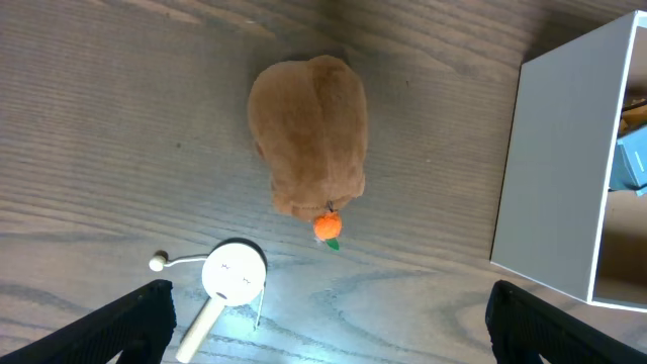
What's the camera depth reading for the small orange tuft?
Approx. 235 mm
I need the approach-axis distance from the fingertips to the brown plush toy.
Approx. 120 mm
How should I move, left or right, to get my gripper in line with the stick?
Left
Let me know the depth of the stick.
Approx. 268 mm
